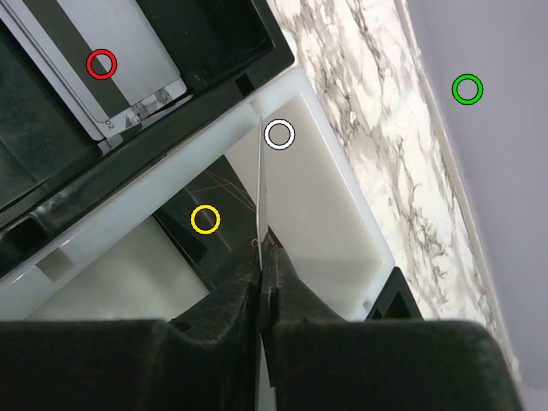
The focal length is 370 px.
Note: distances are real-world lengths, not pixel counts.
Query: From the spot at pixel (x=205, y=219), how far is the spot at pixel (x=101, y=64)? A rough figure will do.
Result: 4 in
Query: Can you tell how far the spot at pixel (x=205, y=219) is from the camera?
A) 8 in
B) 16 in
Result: A
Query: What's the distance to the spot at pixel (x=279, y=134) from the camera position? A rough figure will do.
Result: 7 in
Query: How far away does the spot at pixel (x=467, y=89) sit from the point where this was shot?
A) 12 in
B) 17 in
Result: B
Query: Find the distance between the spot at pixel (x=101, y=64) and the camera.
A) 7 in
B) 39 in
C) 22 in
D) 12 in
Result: A
